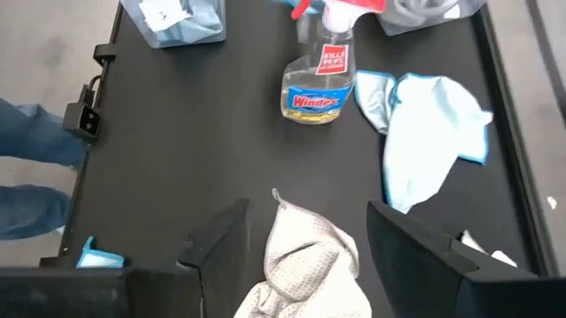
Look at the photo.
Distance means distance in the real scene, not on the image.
| Euclidean distance the spot at pixel (521, 69) to the spot at pixel (234, 290) | 2151 mm |
| distance between the spot at pixel (401, 271) and the spot at pixel (538, 117) | 2002 mm |
| the spot at pixel (482, 119)–the spot at pixel (504, 77) distance | 121 mm |
